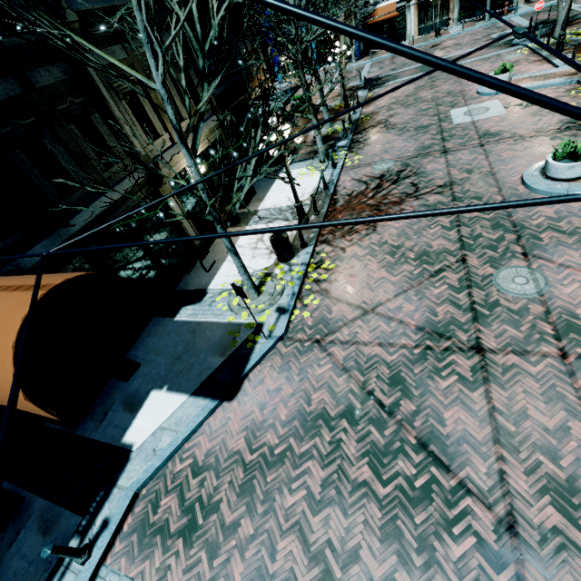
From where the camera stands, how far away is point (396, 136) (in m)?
14.7

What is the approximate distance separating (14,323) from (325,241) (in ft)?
27.4

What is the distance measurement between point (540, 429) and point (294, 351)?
471 cm

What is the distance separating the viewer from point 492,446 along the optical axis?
4.71 m

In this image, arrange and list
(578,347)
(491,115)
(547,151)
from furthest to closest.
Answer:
(491,115) > (547,151) > (578,347)

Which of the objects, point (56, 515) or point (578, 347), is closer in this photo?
point (578, 347)

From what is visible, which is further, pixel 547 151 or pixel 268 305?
pixel 547 151

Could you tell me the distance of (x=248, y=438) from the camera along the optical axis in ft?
19.6

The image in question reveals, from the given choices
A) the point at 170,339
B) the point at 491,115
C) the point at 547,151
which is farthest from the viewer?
the point at 491,115

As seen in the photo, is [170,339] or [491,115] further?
[491,115]

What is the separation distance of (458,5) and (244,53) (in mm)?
28346

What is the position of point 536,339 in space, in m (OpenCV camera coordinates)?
(4.82, 0.95, 5.68)

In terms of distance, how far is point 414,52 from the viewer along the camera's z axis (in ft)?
2.97

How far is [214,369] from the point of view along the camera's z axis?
7.36m

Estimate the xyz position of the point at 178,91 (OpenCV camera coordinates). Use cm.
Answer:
(-402, -714, 1041)

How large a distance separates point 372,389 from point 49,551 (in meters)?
6.06

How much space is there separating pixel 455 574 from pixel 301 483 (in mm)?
2389

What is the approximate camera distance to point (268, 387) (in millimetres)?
6699

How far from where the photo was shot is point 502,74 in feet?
47.3

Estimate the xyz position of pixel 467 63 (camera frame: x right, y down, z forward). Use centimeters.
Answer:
(1214, -1556, 1988)

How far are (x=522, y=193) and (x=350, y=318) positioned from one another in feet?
22.1

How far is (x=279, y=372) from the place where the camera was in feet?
22.6

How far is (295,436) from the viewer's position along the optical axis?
5738 millimetres
